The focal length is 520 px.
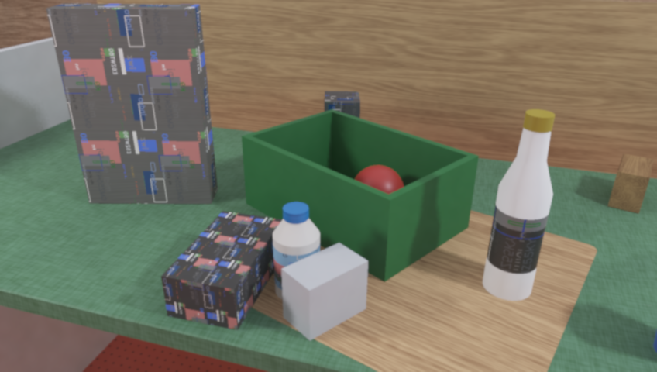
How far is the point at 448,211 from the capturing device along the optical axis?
73.2cm

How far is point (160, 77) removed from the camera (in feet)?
2.508

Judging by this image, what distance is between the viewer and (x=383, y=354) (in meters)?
0.554

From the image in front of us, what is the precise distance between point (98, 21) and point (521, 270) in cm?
65.8

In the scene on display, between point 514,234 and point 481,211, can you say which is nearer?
point 514,234

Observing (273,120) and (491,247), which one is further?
(273,120)

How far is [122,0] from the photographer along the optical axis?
128.1 cm

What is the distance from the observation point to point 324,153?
941 millimetres

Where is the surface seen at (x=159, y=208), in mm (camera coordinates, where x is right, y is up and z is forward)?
(-276, -37, 844)

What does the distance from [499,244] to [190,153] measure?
48.3 cm

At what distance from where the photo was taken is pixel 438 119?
117.2 cm

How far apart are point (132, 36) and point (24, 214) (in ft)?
1.121

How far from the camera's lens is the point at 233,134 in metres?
1.158

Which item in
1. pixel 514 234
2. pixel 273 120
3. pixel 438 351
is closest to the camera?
pixel 438 351

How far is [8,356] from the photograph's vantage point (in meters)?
1.164

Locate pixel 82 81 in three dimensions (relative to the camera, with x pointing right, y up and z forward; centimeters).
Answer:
(-36.6, 15.5, 76.7)

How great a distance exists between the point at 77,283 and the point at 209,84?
0.750 m

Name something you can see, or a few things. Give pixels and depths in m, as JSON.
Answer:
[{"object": "block", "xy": [631, 183], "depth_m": 0.828}, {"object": "box", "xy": [221, 271], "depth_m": 0.589}]
